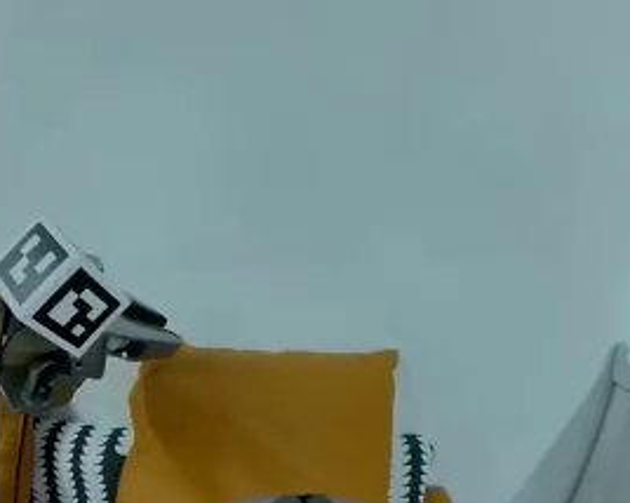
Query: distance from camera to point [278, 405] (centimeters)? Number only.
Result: 41
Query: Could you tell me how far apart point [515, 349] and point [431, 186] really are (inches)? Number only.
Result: 12
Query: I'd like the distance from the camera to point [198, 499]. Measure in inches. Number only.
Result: 13
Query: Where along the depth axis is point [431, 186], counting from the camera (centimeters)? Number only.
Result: 52
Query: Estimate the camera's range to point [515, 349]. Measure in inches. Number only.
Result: 21
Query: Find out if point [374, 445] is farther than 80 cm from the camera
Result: no
